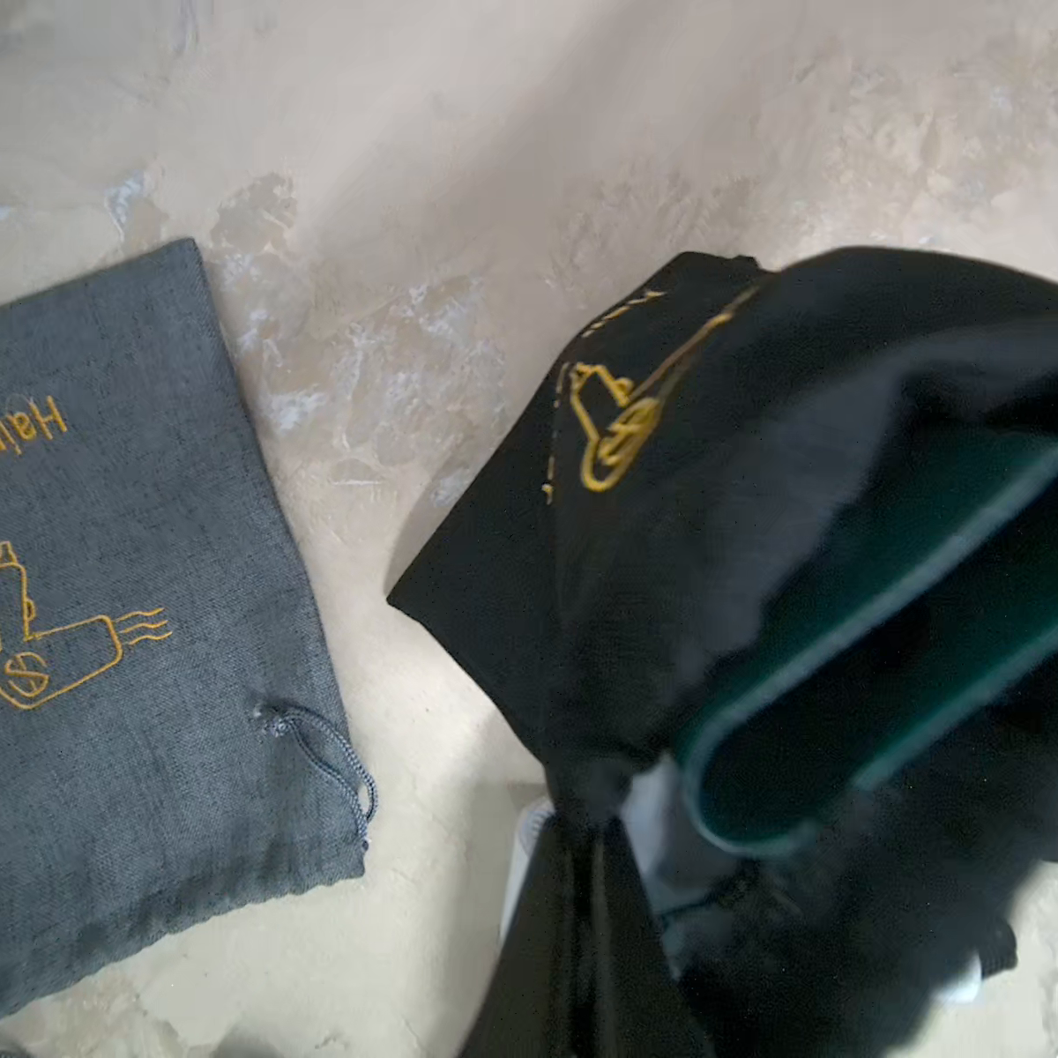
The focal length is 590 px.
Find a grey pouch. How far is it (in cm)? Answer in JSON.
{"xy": [51, 659], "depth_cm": 23.9}
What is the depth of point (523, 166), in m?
0.255
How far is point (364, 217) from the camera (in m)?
0.249
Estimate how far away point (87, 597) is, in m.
0.240
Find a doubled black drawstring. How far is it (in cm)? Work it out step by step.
Location: (280, 718)
Opposite edges: (276, 701), (373, 816)
Size in the image = √((373 − 276)² + (816 − 701)²) = 150 px
True size ≈ 6.2 cm
Distance from the camera = focal length × true size ÷ size in the image = 590 × 6.2 ÷ 150 = 24.4 cm
